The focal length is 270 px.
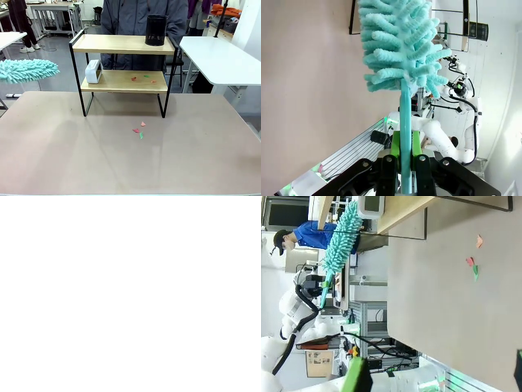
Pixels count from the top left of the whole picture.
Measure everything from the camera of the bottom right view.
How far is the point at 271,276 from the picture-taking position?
17.125 feet

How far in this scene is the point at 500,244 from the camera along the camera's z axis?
0.502 metres

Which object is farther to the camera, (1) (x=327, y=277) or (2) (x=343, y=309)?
(2) (x=343, y=309)

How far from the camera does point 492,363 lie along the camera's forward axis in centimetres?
52.6

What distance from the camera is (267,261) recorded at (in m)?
5.176

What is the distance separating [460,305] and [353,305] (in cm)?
202.3

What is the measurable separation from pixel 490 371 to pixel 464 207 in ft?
1.311

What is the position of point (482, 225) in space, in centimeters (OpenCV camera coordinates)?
(20.2, -15.4, 56.1)

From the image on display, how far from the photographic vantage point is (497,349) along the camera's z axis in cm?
51.2

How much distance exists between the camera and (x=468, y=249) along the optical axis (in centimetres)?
61.5

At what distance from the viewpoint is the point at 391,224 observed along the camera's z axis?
2.205ft

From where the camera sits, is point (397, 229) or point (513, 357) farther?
point (397, 229)

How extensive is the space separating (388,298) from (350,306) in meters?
1.435

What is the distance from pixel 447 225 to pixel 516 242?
27.9 cm

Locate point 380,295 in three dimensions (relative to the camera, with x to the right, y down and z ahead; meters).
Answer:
(-0.135, 0.019, 3.299)

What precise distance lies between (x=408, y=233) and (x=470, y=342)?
0.537 meters

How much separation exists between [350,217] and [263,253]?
16.222 ft

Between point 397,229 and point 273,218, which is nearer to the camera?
point 397,229

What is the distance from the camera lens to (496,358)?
51.3 centimetres

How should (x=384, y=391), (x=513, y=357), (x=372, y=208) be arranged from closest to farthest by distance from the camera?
1. (x=513, y=357)
2. (x=372, y=208)
3. (x=384, y=391)

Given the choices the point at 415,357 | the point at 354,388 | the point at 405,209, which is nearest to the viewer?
the point at 354,388

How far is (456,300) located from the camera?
0.670 meters

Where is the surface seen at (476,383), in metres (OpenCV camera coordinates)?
(0.270, 0.294, 0.805)
